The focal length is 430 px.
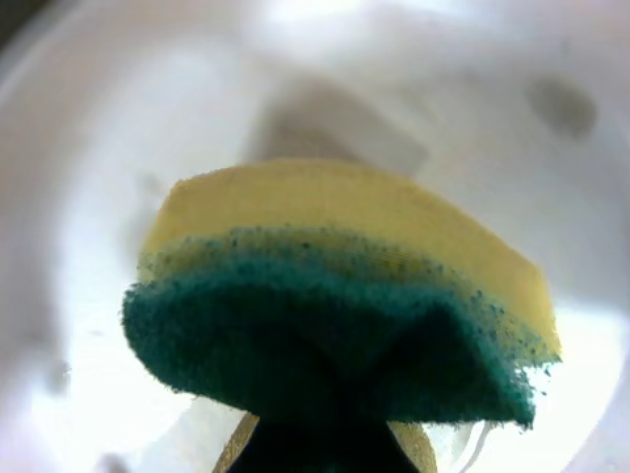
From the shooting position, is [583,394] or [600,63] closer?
[600,63]

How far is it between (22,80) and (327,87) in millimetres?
71

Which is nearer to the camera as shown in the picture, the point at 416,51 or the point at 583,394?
the point at 416,51

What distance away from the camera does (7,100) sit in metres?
0.100

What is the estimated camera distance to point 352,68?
99 millimetres

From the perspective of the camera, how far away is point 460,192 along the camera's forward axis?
0.353 feet

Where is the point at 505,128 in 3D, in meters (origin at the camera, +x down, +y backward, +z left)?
(-0.027, -0.106, -0.048)

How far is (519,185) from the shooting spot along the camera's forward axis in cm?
10.9

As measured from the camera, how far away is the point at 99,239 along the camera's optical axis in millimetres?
106

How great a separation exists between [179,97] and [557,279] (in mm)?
107

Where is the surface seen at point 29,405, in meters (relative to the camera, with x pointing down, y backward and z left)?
(0.043, -0.110, 0.073)

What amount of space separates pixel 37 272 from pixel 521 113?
0.126 meters

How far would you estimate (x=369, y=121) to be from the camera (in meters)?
0.101

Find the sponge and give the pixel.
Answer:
(339,327)

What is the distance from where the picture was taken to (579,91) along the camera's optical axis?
0.102 meters

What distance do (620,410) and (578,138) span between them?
0.081 metres

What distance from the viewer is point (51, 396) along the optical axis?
0.366ft
